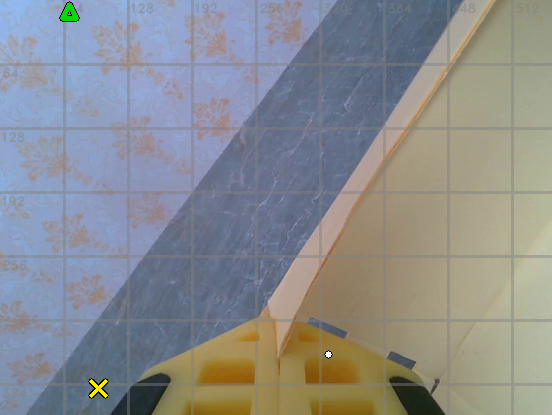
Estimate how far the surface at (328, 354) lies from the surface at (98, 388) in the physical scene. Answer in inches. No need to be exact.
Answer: 17 inches.
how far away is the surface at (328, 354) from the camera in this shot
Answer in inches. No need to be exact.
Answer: 3 inches.
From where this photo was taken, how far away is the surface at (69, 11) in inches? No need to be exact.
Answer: 13 inches.
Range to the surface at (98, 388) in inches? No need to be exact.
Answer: 16 inches.
